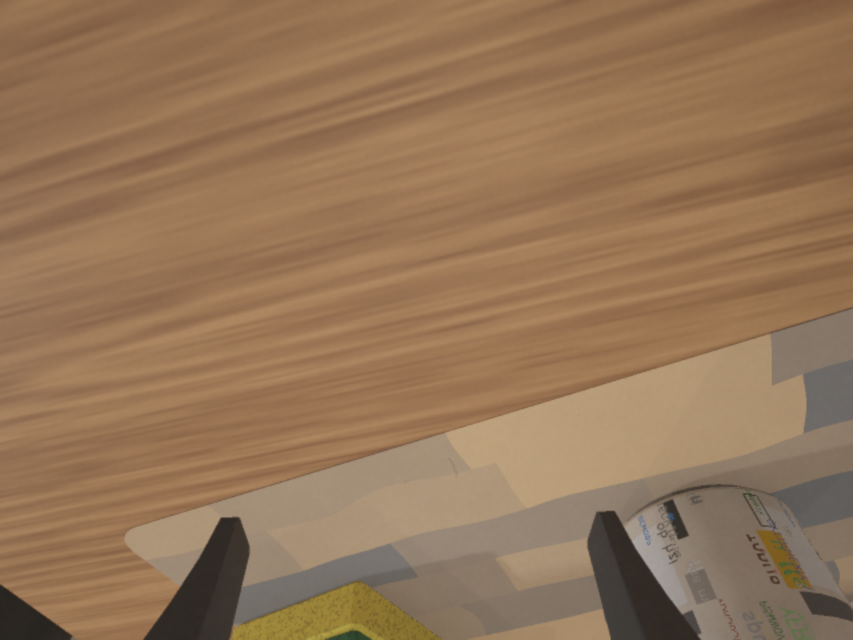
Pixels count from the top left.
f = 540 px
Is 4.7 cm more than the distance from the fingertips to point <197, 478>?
Nope
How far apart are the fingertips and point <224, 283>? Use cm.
7.9
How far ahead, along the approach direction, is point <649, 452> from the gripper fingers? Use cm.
5.3
